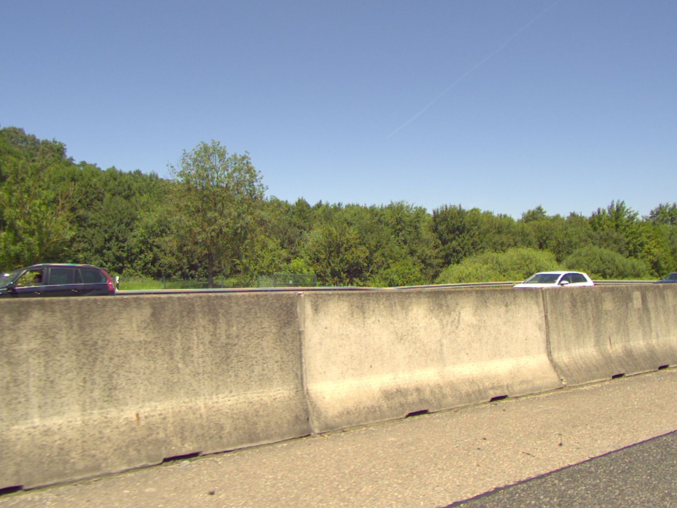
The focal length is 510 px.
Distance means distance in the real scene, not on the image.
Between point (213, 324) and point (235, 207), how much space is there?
43917 millimetres

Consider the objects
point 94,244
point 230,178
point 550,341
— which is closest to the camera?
point 550,341

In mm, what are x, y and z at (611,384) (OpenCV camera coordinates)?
(3218, 1488, 6507)

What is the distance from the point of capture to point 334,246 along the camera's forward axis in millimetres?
55376

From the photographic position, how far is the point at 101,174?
72552mm

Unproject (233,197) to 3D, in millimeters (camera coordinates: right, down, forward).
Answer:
(-8583, -4424, 41009)

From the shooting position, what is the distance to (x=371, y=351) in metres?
4.96

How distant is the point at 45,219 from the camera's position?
24794mm

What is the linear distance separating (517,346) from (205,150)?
1536 inches

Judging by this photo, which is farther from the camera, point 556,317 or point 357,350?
point 556,317

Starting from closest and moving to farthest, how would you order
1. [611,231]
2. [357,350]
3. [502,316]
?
1. [357,350]
2. [502,316]
3. [611,231]

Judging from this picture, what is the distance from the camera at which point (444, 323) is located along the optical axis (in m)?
5.61

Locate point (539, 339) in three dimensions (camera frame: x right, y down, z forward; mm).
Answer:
(2388, 989, 6478)

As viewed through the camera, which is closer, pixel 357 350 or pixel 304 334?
pixel 304 334

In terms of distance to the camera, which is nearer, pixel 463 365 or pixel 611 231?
pixel 463 365

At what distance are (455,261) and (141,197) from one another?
43.7 meters

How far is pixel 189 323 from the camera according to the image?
13.0 ft

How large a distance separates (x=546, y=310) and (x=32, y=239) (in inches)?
979

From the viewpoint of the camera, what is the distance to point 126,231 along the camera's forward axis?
65115 millimetres

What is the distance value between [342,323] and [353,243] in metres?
51.5

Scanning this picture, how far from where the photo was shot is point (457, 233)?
60.6m

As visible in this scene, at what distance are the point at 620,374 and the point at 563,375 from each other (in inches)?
43.1

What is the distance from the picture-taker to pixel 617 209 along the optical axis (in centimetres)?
7814
